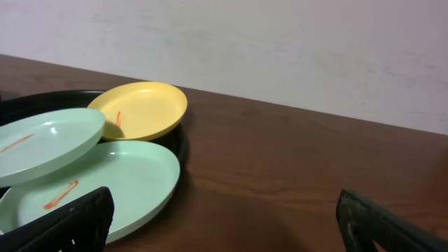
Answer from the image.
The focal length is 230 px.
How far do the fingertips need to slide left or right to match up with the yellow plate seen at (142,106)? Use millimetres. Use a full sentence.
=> The side-to-side move that centers the gripper on the yellow plate is 160 millimetres to the left.
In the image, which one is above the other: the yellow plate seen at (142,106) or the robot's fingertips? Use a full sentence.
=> The yellow plate seen at (142,106) appears above the robot's fingertips in the image.
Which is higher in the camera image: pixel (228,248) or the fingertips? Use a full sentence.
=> In the camera image, the fingertips appear higher than pixel (228,248).
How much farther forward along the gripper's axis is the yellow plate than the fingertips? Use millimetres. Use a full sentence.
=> Looking down the gripper's axis, the fingertips are behind the yellow plate by 352 millimetres.
